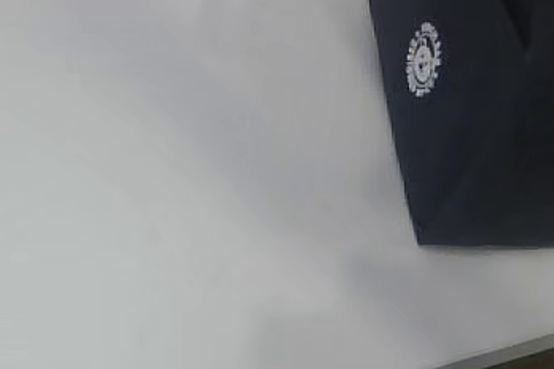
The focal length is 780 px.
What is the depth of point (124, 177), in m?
0.41
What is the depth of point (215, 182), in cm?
40.8
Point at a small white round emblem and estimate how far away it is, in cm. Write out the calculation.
Pixel: (427, 58)
Endpoints: (415, 96), (431, 24)
Size in pixels = √((431 − 415)² + (96 − 24)²) = 74 px
Physical size ≈ 3.3 cm
Depth = focal length × physical size ÷ size in pixels = 780 × 3.3 ÷ 74 = 34.8 cm
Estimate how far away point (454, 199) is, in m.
0.35
